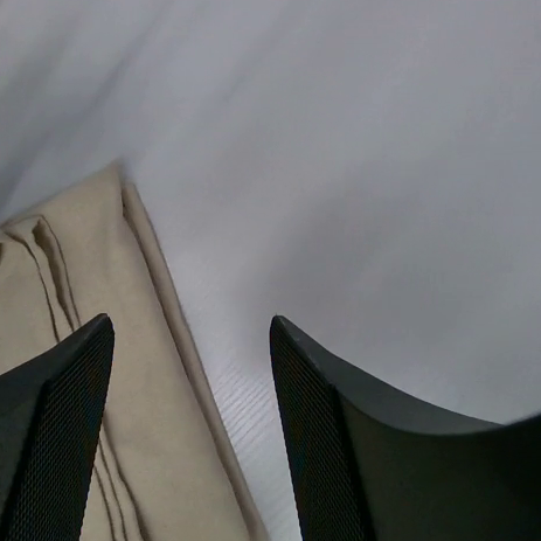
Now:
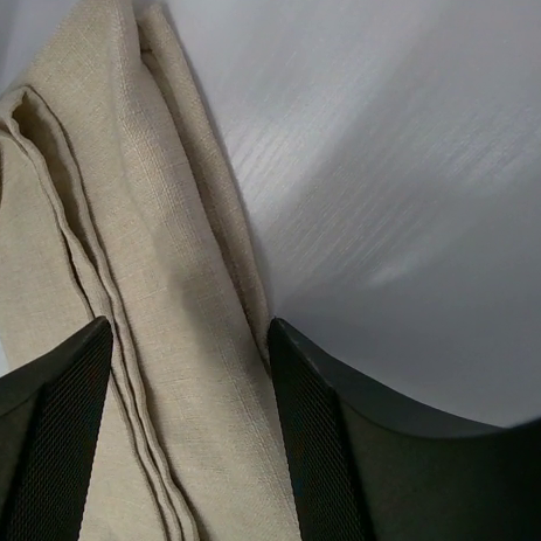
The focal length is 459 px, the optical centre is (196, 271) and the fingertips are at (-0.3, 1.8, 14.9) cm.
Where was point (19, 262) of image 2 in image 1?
[1, 331]
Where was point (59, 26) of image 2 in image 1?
[70, 188]
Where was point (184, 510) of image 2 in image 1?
[126, 500]
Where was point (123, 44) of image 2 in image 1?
[116, 198]
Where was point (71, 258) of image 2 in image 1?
[54, 323]
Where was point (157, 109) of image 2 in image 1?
[131, 236]
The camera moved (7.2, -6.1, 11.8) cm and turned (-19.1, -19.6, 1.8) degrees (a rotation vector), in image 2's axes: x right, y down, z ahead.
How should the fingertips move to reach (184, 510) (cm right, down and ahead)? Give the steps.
Match in image 1: (126, 500)
Lens distortion: small
Corrected for the turn = (126, 500) rotated by (19.1, 19.6, -1.8) degrees = (289, 330)
Parallax in y = 330 - 510 = -180 px
Pixels from centre = 330 - 271 = 59 px
Depth = (focal length · move down - pixels from centre · move ahead) / parallax = (459 · (-6.1) - 59 · 11.8) / (-180) = (-2799.9 - 696.2) / (-180) = -3496.1 / (-180) = 19.4 cm
Right of the camera = (x - centre x) · depth / focal length = (184 - 196) · 19.4 / 459 = -0.5 cm
Down from the camera = (y - centre y) · depth / focal length = (510 - 271) · 19.4 / 459 = 10.1 cm
From the fingertips = (right, down, depth) - fingertips = (-0.5, 10.1, 19.4) - (-0.3, 1.8, 14.9) = (-0.2, 8.3, 4.5) cm
Would the fingertips close on that exact spot? no
